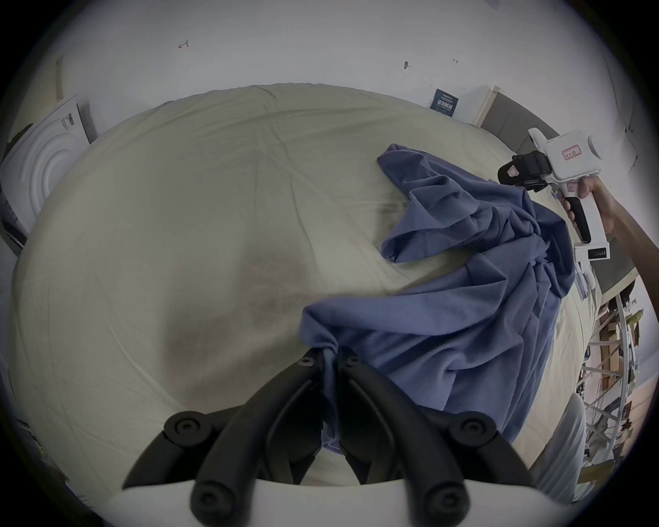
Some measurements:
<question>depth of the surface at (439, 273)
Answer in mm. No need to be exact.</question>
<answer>160</answer>
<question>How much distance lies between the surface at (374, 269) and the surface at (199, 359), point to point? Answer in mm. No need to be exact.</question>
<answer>136</answer>
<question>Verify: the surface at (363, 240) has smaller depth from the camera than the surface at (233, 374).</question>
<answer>No.</answer>
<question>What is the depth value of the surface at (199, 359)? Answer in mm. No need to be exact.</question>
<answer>92</answer>
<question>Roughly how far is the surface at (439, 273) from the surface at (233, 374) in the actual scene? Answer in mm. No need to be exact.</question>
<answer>178</answer>
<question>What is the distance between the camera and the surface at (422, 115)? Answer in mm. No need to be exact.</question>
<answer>446</answer>
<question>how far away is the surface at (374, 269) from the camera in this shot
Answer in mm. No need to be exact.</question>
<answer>145</answer>
